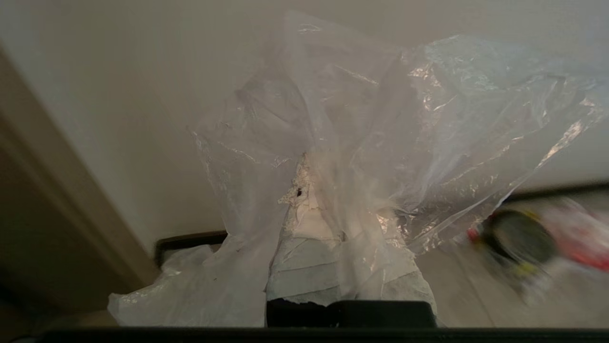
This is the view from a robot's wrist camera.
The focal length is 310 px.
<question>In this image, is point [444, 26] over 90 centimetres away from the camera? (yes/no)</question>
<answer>No.</answer>
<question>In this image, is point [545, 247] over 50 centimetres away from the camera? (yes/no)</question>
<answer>Yes.</answer>
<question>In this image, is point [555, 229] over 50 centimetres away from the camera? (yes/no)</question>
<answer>Yes.</answer>
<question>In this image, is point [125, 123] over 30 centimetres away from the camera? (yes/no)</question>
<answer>Yes.</answer>
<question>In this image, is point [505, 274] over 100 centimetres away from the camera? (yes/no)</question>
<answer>No.</answer>
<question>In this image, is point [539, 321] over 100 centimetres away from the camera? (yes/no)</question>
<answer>No.</answer>
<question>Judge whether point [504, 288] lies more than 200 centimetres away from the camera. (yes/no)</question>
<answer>No.</answer>
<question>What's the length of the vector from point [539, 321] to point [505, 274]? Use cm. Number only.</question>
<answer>12.1</answer>
